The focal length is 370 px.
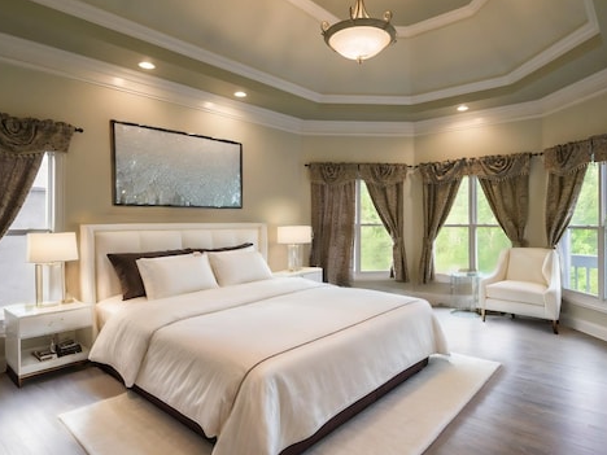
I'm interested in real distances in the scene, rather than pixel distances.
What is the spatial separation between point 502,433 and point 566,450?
1.08 ft

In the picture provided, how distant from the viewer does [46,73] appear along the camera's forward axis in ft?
11.1

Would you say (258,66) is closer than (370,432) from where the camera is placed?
No

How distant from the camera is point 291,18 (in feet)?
12.5

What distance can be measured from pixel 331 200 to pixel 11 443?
174 inches

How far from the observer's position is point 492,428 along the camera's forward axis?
7.77ft

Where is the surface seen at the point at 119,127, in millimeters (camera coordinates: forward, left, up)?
(3847, 1863, 1020)

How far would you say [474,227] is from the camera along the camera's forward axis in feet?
17.9

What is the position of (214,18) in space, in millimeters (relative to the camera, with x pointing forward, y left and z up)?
(3518, 831, 1967)

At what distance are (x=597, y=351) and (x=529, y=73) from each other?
3.00 metres

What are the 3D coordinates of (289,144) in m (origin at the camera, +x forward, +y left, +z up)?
(5.58, 0.20, 1.24)

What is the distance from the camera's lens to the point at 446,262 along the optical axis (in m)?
5.74

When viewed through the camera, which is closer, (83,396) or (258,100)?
(83,396)

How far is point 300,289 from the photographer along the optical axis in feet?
12.3

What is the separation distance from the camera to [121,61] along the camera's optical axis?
3630mm

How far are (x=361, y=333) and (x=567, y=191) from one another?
3426mm

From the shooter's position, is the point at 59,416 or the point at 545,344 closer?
the point at 59,416

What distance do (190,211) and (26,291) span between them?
1.71m

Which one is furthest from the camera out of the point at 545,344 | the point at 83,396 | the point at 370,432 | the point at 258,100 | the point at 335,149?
the point at 335,149

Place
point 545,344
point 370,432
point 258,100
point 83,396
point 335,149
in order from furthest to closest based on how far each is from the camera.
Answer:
point 335,149
point 258,100
point 545,344
point 83,396
point 370,432

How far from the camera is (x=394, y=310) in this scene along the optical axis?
9.91ft

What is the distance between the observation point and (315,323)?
2610mm

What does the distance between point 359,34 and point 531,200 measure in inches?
141
